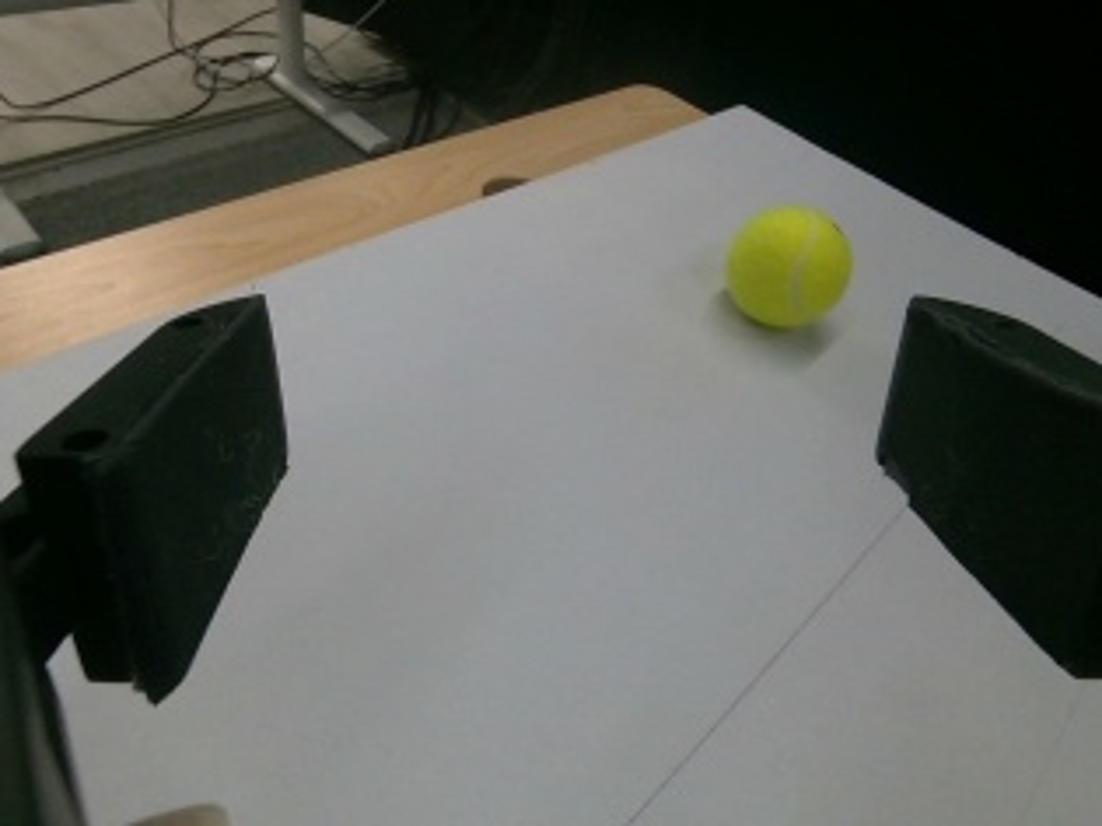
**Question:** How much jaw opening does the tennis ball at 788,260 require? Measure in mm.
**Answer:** 63 mm

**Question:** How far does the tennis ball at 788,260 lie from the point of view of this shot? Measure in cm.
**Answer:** 39.3 cm

